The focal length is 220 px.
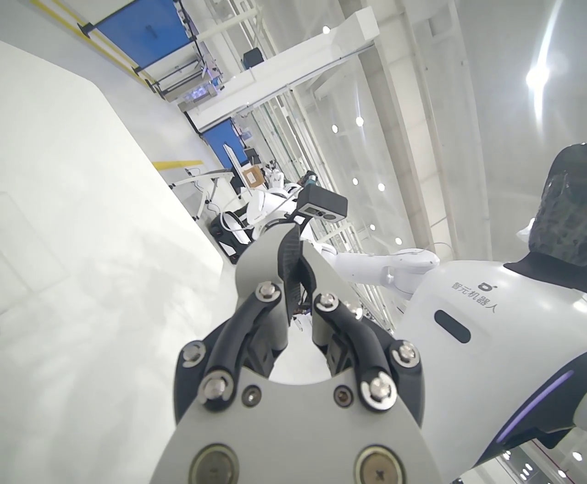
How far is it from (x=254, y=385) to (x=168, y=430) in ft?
0.97

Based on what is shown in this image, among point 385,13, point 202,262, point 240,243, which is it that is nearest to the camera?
point 202,262

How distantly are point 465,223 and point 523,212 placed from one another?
1035mm

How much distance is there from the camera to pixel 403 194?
4.63 meters

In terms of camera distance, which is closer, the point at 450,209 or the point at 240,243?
the point at 240,243

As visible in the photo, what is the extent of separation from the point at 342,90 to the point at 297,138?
5.183ft

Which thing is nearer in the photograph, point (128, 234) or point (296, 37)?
point (128, 234)

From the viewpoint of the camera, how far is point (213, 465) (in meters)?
0.05

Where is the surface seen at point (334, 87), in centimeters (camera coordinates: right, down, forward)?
(80.0, -341.2, 472.8)

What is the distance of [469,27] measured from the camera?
7.375ft

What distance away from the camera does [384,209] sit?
542.5cm

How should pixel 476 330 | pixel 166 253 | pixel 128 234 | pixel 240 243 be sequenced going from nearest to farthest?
pixel 476 330, pixel 128 234, pixel 166 253, pixel 240 243

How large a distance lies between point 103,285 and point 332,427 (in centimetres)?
34.3

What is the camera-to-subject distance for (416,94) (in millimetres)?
3369

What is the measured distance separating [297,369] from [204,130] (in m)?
4.50

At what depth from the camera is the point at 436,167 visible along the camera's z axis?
12.565 feet

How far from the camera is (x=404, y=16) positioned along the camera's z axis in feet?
9.61

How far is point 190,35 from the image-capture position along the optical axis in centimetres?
295.0

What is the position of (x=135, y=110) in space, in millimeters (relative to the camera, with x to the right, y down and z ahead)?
(-1875, -1522, 2410)

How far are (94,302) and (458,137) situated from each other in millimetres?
4269

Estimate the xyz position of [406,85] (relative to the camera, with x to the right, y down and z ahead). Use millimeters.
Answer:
(1700, -2460, 3305)

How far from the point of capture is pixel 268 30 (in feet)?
13.73

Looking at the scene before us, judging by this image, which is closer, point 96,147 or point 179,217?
point 96,147
